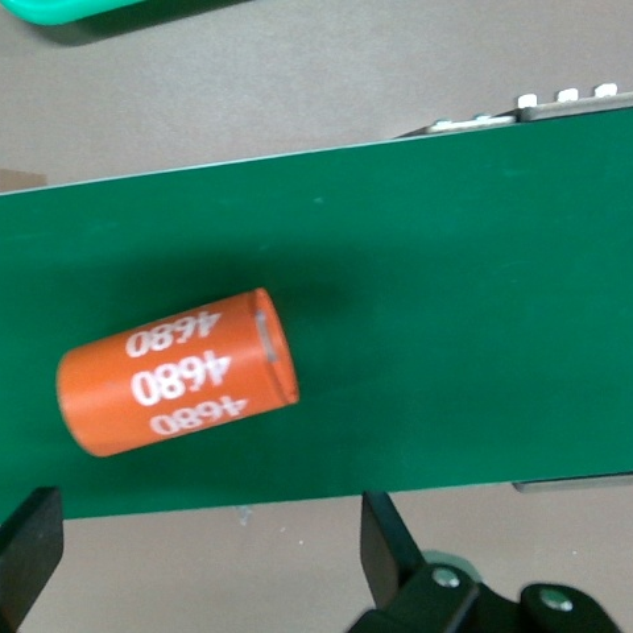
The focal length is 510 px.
Is the green tray @ (467, 284) most distant from the left or right edge of the photo?
a) left
b) right
Answer: a)
In an unaltered print of this photo, which half, right or left, should you tell a friend to check for the orange cylinder @ (210, 365)?
a) right
b) left
Answer: b)
Would a small pan to the left move the green tray @ (467, 284) closer to the edge of the picture?
a) yes
b) no
Answer: a)
In standard image coordinates, is the x value of the orange cylinder @ (210, 365) less than half the image width?
a) yes
b) no
Answer: a)
